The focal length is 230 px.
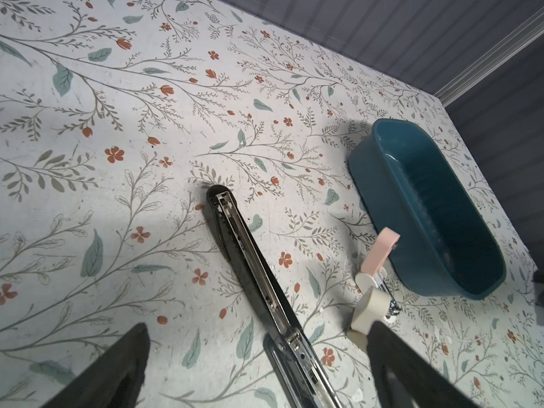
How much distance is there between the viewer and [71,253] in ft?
0.54

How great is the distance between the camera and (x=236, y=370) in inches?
7.41

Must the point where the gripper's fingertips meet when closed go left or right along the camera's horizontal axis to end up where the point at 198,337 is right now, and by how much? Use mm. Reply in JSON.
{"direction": "left", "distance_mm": 54}

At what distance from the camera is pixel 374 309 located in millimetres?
200

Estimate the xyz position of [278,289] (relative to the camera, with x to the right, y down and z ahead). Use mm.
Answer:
(5, 72, 207)

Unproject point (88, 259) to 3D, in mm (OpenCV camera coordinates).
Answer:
(-143, 40, 169)

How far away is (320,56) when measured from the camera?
48.9 cm

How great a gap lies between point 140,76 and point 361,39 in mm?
537

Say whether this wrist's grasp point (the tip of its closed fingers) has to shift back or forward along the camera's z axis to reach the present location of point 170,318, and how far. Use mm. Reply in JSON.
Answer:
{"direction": "forward", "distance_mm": 87}

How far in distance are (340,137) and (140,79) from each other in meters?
0.31

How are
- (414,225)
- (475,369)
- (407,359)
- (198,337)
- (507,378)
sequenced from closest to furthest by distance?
(407,359) < (198,337) < (414,225) < (475,369) < (507,378)

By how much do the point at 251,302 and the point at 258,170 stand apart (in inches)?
5.68

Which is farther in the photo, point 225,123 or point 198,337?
point 225,123

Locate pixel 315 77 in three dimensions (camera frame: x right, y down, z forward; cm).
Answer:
(8.2, -22.7, 44.5)

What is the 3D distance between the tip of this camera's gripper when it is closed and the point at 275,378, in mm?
140

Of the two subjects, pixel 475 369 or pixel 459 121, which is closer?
pixel 475 369

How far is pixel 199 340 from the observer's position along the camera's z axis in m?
0.18

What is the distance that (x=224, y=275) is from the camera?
0.21 meters

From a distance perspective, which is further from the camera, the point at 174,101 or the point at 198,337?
the point at 174,101

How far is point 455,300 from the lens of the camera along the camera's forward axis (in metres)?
0.36

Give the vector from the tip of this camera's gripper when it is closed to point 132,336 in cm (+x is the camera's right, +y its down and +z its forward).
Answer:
(-4.4, -0.6, -1.3)

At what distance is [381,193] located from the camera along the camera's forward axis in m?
0.32

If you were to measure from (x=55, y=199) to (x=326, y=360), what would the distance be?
277 millimetres

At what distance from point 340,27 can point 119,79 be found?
50.2 centimetres

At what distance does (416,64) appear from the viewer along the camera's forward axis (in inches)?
26.22

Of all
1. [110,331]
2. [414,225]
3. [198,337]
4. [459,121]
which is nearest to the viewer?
[110,331]

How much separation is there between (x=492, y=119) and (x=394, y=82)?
12.26 inches
